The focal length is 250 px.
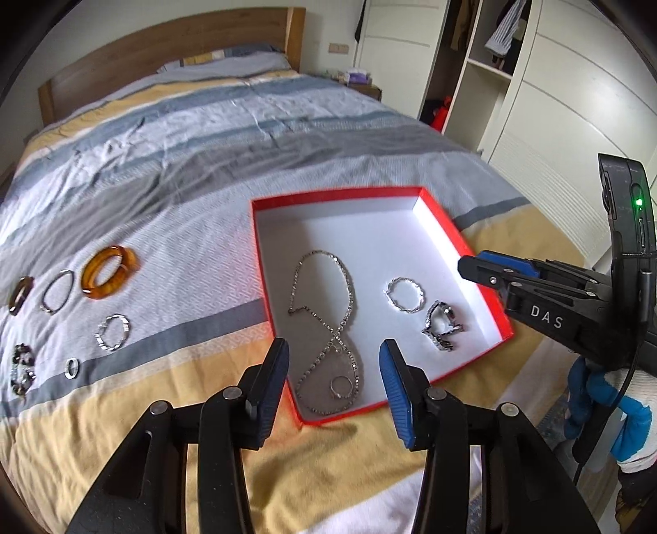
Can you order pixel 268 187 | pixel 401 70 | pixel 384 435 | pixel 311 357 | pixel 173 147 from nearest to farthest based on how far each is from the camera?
1. pixel 384 435
2. pixel 311 357
3. pixel 268 187
4. pixel 173 147
5. pixel 401 70

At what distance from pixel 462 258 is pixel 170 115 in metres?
0.869

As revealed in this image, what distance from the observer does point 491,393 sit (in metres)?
0.183

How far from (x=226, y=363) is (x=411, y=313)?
0.556ft

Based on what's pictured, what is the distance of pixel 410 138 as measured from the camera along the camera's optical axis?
0.501 m

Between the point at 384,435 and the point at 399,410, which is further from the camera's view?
the point at 384,435

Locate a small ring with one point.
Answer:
(71, 367)

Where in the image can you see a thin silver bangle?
(57, 291)

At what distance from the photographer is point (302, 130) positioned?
0.456 meters

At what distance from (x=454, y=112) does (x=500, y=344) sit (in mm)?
1507

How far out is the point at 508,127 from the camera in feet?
2.689

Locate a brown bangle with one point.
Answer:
(20, 293)

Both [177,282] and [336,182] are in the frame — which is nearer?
[177,282]

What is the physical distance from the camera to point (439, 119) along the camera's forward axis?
4.079ft

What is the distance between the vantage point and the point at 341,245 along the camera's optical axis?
265 mm

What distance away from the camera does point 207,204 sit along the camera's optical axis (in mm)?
284

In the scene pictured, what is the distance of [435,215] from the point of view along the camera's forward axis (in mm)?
274

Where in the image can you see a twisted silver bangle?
[405, 293]

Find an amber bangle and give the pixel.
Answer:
(108, 272)

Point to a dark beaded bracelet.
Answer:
(22, 369)

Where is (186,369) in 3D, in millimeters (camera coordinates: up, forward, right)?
(-71, 167, -117)

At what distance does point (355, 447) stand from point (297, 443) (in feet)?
0.137

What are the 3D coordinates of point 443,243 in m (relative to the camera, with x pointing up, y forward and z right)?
(0.042, 0.274, 0.127)
